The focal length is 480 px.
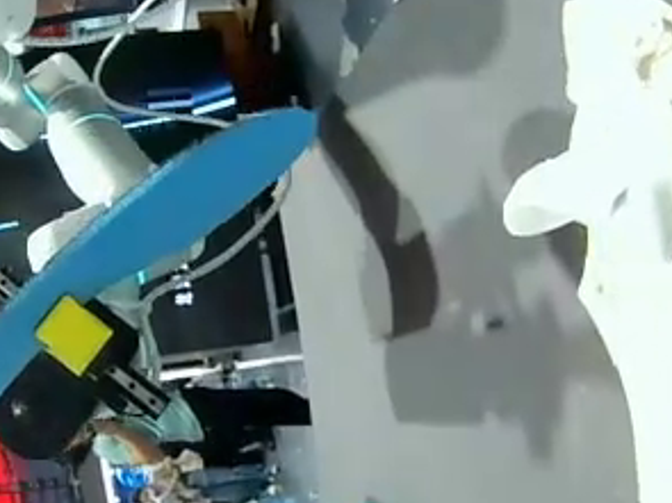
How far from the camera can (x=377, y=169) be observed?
23.89 inches

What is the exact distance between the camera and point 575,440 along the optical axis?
1.049ft

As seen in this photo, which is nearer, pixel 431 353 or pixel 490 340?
pixel 490 340

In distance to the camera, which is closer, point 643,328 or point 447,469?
point 643,328

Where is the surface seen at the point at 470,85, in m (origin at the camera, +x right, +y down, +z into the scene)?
(0.128, -0.156, 0.417)

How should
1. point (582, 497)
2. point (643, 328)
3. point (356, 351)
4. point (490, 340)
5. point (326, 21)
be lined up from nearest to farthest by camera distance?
point (643, 328), point (582, 497), point (490, 340), point (356, 351), point (326, 21)

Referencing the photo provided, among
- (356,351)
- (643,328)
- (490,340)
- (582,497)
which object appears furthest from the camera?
(356,351)

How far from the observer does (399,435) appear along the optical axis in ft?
1.944

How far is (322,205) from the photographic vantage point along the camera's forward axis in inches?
31.18

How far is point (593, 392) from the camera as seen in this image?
12.09 inches

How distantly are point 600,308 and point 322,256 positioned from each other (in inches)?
25.40

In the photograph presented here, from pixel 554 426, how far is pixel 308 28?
2782 millimetres

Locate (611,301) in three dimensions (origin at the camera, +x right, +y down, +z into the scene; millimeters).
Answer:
(122, 14, 187)

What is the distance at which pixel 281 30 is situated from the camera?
10.285 ft

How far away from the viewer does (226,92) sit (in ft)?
8.508

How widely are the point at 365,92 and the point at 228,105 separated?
2.146 m

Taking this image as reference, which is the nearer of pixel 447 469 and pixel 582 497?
pixel 582 497

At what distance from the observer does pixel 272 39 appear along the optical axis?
3.290 metres

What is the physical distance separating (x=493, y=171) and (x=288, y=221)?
614 millimetres

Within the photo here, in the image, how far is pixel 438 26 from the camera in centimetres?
44.1

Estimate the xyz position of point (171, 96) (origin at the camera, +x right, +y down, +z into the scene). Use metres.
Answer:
(-0.838, -0.883, 2.449)

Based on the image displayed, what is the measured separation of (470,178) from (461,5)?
167 millimetres

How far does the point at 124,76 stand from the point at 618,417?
2.712 meters
